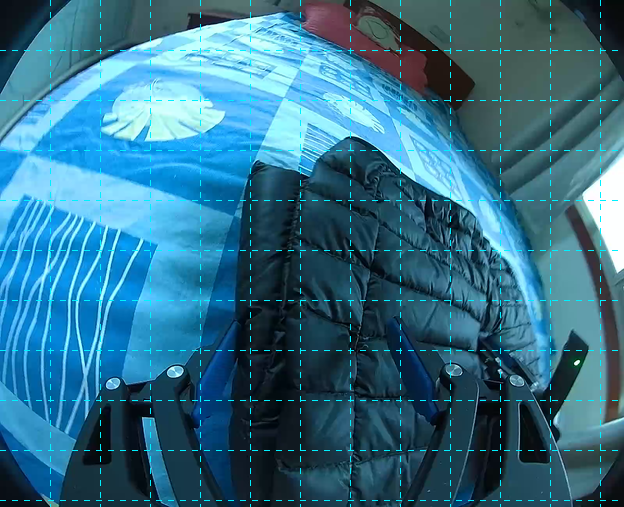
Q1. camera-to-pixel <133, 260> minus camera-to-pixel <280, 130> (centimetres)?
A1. about -12.2 centimeters

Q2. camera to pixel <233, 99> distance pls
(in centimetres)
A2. about 22.9 centimeters

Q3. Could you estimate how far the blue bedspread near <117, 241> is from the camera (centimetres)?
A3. about 11.4 centimeters

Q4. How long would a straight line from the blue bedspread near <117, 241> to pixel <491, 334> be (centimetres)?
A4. about 40.9 centimeters

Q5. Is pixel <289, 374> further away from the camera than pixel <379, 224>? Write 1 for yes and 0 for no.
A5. 0

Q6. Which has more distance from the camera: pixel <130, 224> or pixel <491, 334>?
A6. pixel <491, 334>

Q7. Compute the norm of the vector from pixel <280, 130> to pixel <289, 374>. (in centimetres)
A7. about 24.4 centimeters

